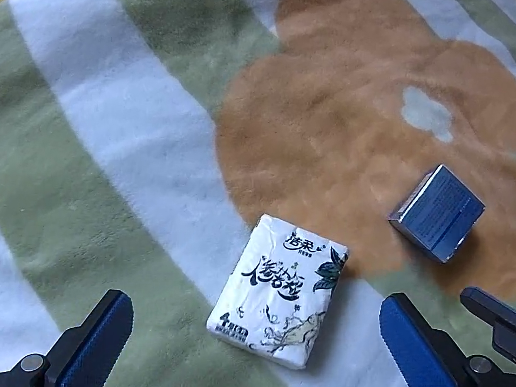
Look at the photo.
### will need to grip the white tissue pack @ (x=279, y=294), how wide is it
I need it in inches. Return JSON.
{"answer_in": 1.8}

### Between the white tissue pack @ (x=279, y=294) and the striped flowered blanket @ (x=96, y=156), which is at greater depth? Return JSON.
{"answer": "striped flowered blanket"}

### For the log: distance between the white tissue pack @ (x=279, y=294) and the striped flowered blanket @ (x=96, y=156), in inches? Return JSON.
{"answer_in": 4.7}

